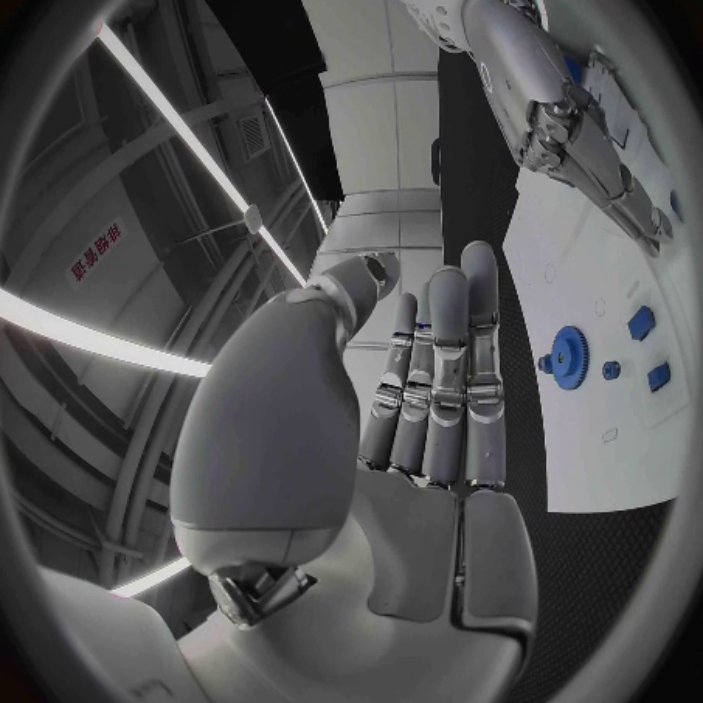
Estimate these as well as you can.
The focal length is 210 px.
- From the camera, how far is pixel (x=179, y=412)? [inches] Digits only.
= 68.1
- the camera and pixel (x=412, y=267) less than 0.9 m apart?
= no
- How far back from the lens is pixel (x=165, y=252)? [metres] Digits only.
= 1.867
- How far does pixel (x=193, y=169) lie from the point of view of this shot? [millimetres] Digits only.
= 2004
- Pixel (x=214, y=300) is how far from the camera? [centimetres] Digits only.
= 219.5
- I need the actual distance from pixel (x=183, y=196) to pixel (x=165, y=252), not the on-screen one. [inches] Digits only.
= 27.4
